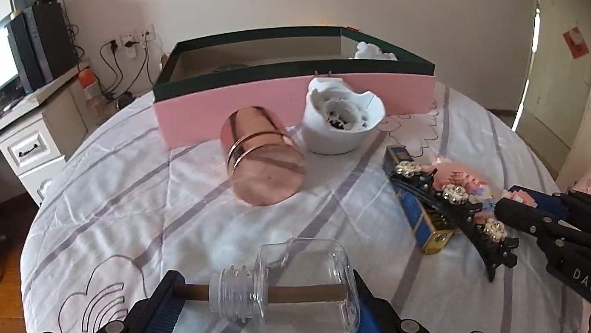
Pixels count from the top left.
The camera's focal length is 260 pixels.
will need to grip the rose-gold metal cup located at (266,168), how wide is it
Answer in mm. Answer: approximately 39 mm
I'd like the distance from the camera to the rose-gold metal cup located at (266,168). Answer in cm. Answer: approximately 14.4 cm
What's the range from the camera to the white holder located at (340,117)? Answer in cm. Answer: approximately 17.9 cm
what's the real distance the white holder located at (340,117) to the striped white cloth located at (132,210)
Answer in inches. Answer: approximately 6.3 in
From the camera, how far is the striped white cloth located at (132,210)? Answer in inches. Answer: approximately 6.4 in
